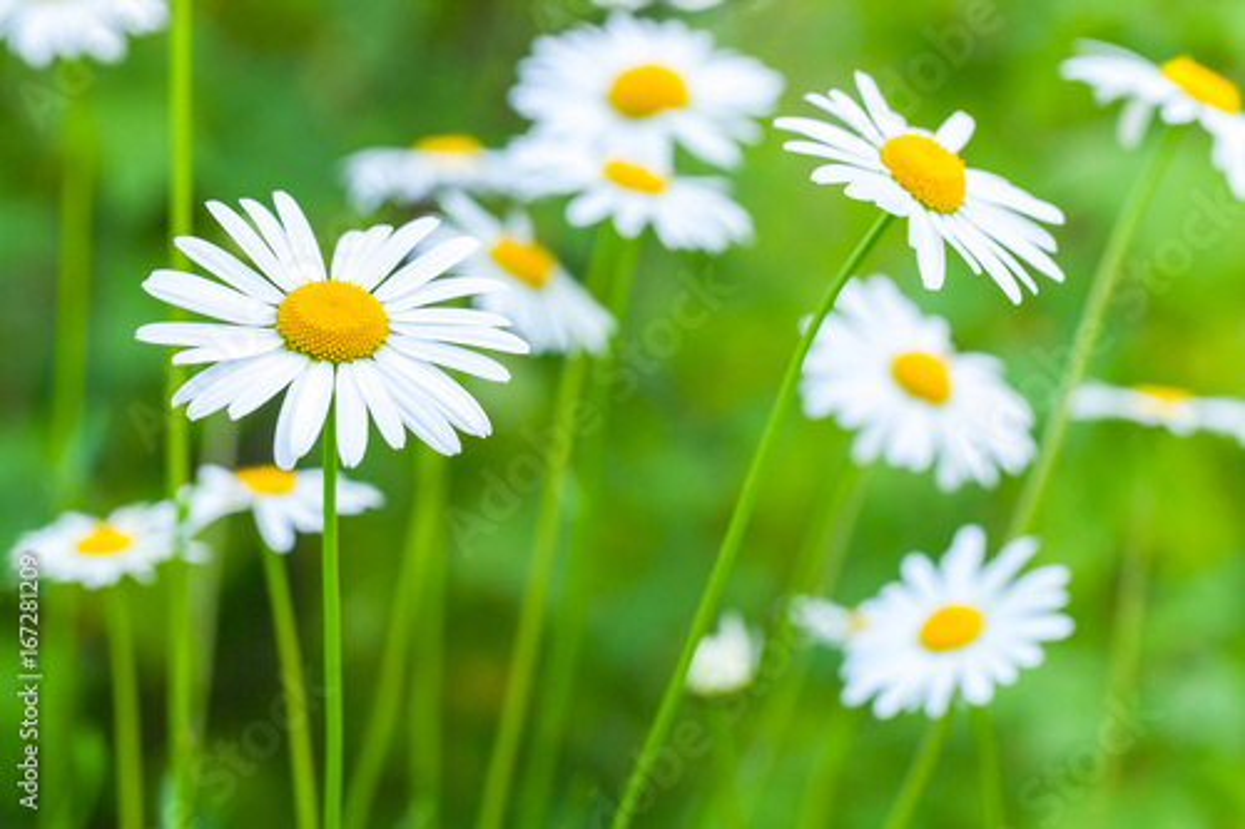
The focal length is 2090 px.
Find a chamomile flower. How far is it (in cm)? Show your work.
Location: (332, 332)
Opposite edges: (148, 292), (506, 372)
Apparent span = sqrt((506 - 148)^2 + (372 - 292)^2) = 367 px
Real span ≈ 4.6 cm
Distance = focal length * real span / apparent span = 2090 * 4.6 / 367 = 26.2 cm
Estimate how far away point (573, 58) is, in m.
0.471
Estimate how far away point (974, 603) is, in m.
0.378
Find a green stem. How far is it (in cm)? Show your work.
Location: (1089, 327)
Opposite edges: (1014, 536), (1169, 133)
Apparent span = sqrt((1169 - 1014)^2 + (536 - 133)^2) = 432 px
Real span ≈ 7.2 cm
Distance = focal length * real span / apparent span = 2090 * 7.2 / 432 = 34.8 cm
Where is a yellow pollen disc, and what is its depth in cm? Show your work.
Location: (332, 322)
Opposite edges: (277, 314), (387, 329)
Apparent span = sqrt((387 - 277)^2 + (329 - 314)^2) = 111 px
Real span ≈ 1.4 cm
Distance = focal length * real span / apparent span = 2090 * 1.4 / 111 = 26.4 cm
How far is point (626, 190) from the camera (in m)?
0.431
